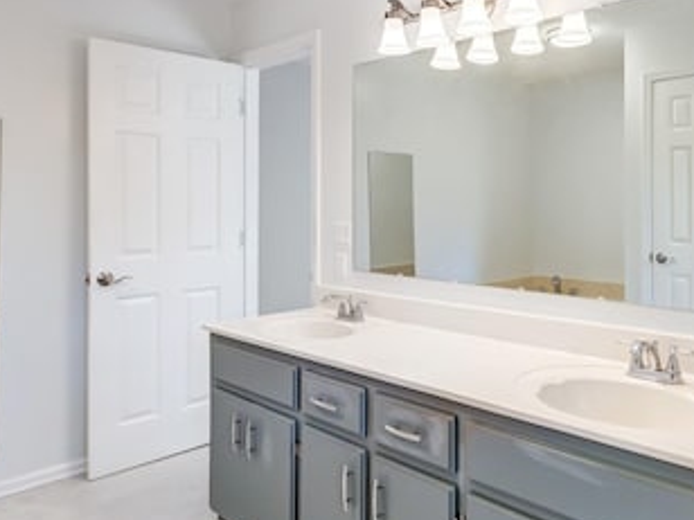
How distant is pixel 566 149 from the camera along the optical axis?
1.85m

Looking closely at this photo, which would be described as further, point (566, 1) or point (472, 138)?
point (472, 138)

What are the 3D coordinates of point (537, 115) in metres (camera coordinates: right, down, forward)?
(0.64, -0.48, 1.94)

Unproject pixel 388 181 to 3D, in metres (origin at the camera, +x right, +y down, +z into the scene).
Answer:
(0.19, -0.33, 2.56)

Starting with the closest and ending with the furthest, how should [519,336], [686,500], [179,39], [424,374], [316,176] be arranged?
[686,500] < [424,374] < [519,336] < [316,176] < [179,39]

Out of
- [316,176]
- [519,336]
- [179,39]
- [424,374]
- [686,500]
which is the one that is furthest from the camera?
[179,39]

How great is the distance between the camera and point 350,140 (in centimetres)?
274

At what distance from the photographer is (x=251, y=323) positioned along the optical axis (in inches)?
103

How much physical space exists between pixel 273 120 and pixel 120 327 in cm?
165

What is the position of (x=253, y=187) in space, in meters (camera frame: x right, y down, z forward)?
(-0.48, -0.42, 3.62)

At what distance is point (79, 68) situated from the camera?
3.21m

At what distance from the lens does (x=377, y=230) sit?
264 centimetres

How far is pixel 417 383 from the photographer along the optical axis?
165 cm

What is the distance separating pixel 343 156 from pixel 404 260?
0.60m

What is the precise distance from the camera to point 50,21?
3.12 m

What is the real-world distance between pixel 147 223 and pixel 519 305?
2007 millimetres

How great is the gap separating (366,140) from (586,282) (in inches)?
47.5

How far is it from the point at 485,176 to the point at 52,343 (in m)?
2.21

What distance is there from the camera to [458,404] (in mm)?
1571

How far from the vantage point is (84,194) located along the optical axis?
10.7 feet

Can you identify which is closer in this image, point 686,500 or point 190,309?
point 686,500

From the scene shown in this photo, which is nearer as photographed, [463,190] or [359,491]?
[359,491]

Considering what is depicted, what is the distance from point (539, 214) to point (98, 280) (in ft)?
7.04
